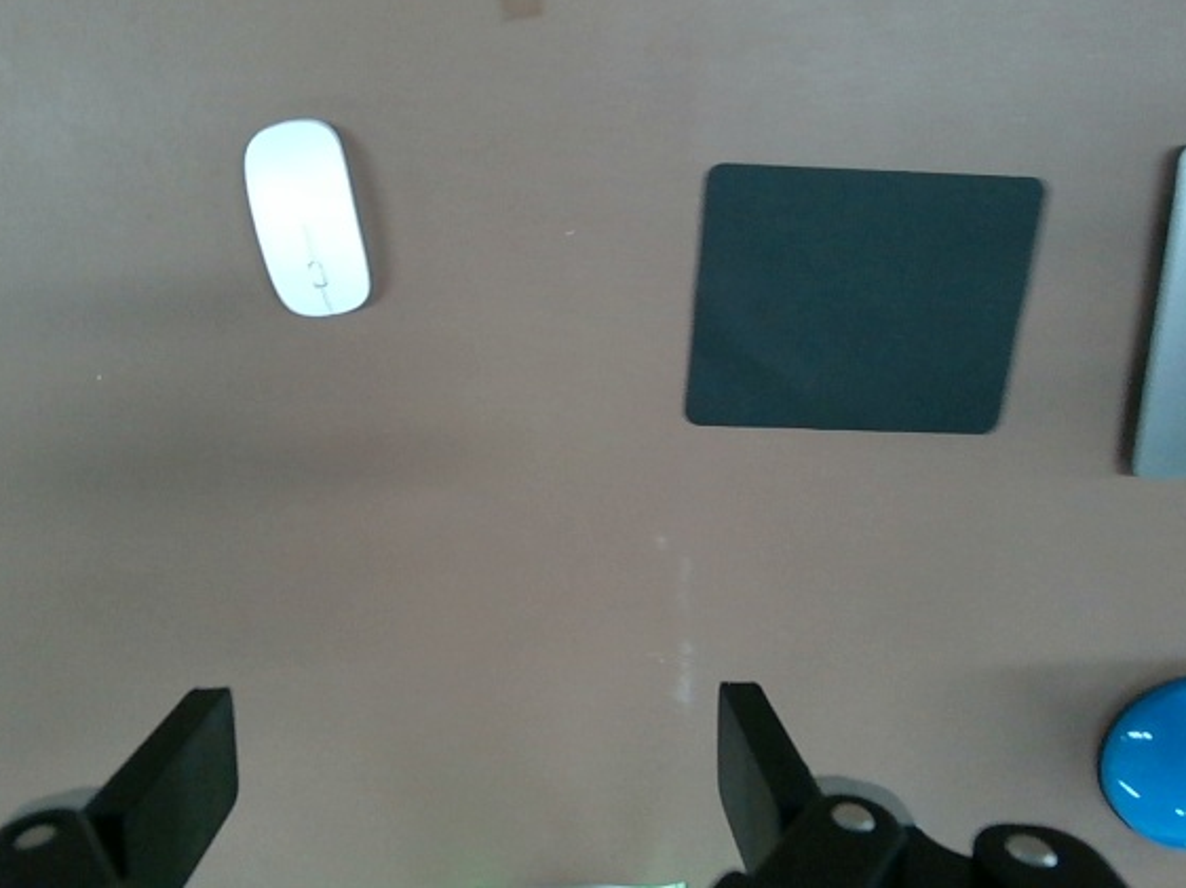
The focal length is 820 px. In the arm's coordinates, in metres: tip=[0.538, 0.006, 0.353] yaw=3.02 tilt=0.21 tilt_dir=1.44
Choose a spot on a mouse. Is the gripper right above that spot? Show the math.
Mouse: at (298, 182)
Going straight down, the gripper lands at: (516, 321)
Offset right in the picture ≈ -0.124 m
Offset up in the picture ≈ 0.087 m
Picture right, in the arm's axes = (cos(yaw), sin(yaw)) = (cos(3.02), sin(3.02)) = (-0.993, 0.121)
Picture up, in the arm's axes = (-sin(yaw), cos(yaw)) = (-0.121, -0.993)
Move = offset right × picture right + offset up × picture up = -0.124 × (-0.993, 0.121) + 0.087 × (-0.121, -0.993) = (0.113, -0.101) m
Goal = tip + move = (0.538, 0.006) + (0.113, -0.101) = (0.651, -0.095) m
Distance to move = √(0.113² + (-0.101)²) = 0.152 m
Lined up (within 0.02 m)? 0.152 ≥ 0.02, so no
